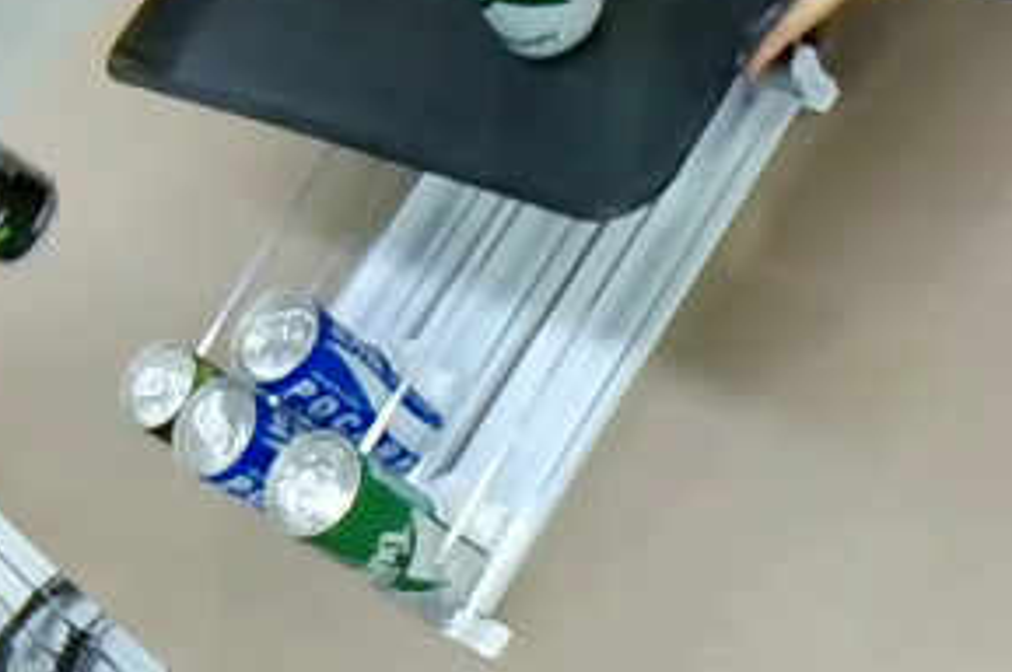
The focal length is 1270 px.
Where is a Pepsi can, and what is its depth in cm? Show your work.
Location: (225, 439)
Endpoints: (204, 480), (262, 393)
Apparent size = √((262 - 204)² + (480 - 393)²) = 105 px
True size ≈ 5.2 cm
Distance = focal length · true size / apparent size = 1270 · 5.2 / 105 = 62.9 cm
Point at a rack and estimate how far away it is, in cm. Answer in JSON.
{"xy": [516, 309], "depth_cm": 73.5}
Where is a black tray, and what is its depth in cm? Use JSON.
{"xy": [327, 29], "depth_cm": 64.9}
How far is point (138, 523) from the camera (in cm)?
79.6
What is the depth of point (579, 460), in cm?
68.4
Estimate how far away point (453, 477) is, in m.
0.705
